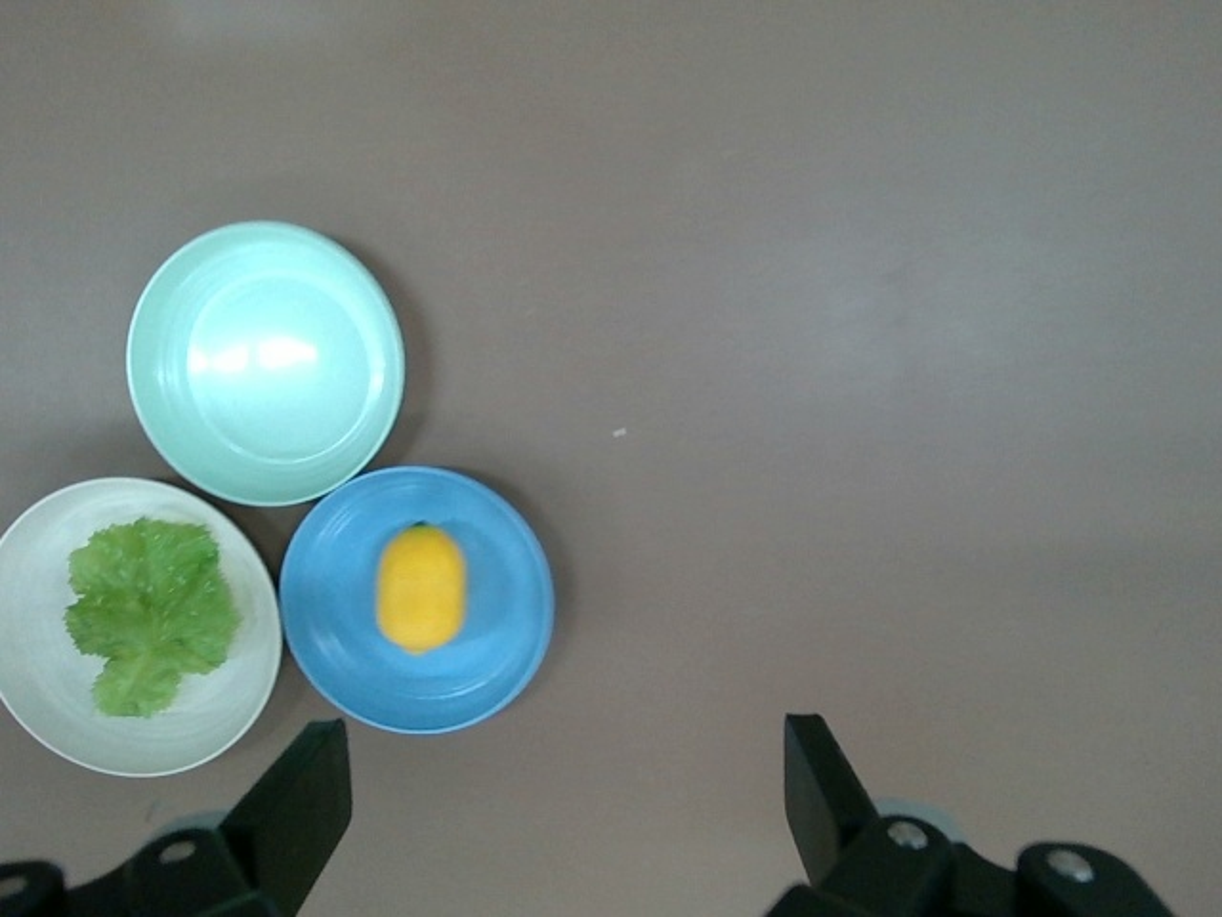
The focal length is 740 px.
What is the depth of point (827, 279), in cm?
52.1
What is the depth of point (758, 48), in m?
0.51
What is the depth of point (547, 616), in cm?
52.8
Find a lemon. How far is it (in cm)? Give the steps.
Position in the image: (421, 589)
Opposite edges: (421, 526), (421, 654)
Size in the image = 654 - 526 = 128 px
Real size ≈ 8.8 cm
Distance from the camera = focal length * real size / size in the image = 740 * 8.8 / 128 = 50.9 cm
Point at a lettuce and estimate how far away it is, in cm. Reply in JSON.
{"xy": [149, 612], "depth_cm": 53.4}
